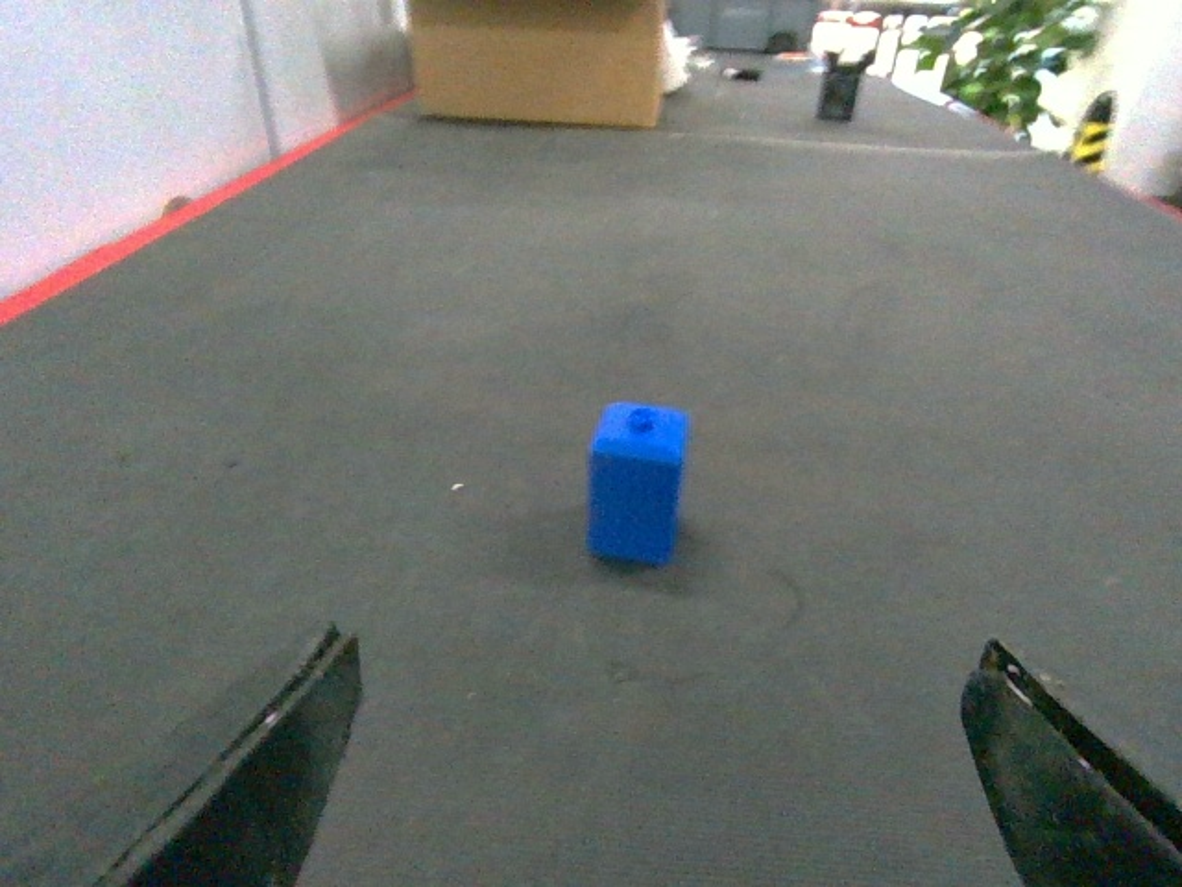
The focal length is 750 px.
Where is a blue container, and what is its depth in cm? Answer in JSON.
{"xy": [638, 444], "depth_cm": 36.6}
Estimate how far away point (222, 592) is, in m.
0.376
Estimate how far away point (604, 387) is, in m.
0.559
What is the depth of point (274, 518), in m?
0.423
